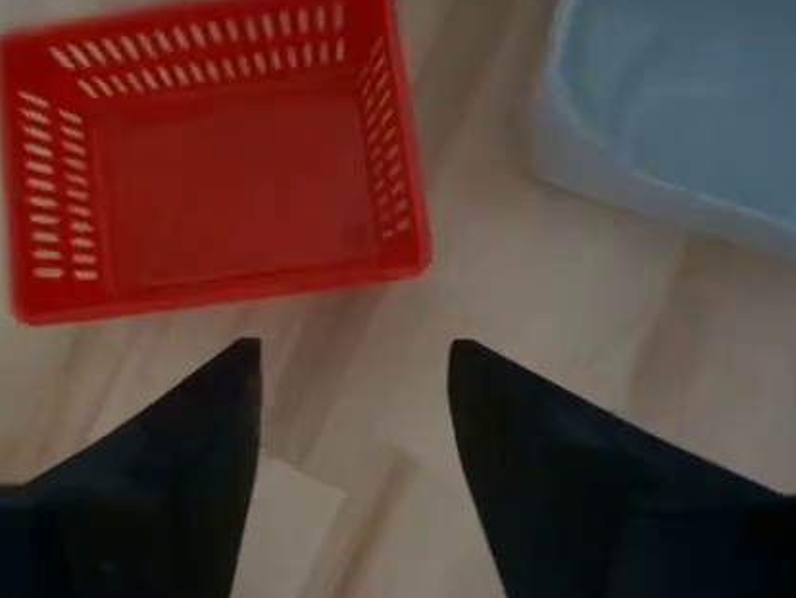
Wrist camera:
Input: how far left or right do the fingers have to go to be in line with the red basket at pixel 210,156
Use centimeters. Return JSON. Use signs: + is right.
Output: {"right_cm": -5.6}
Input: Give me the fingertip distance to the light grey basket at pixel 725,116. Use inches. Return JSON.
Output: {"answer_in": 9.8}
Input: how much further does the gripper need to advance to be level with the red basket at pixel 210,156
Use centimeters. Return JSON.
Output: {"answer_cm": 18.5}
